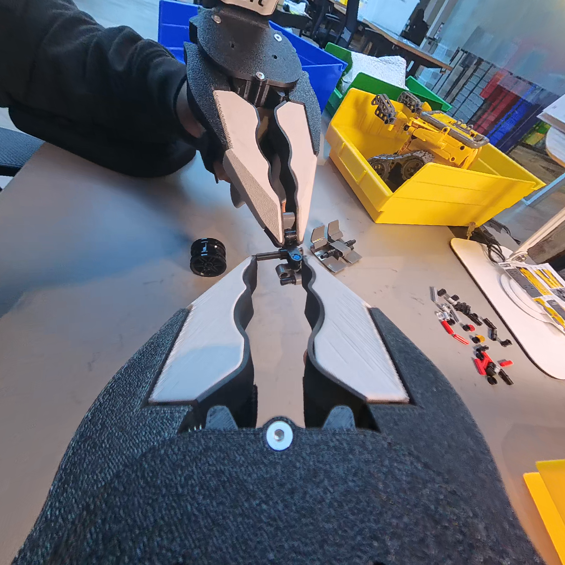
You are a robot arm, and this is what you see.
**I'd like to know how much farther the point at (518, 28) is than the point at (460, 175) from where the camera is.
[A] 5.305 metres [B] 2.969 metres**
B

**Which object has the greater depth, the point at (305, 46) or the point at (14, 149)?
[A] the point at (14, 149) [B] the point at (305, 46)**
B

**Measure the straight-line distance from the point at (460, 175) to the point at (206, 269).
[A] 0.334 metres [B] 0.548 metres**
A

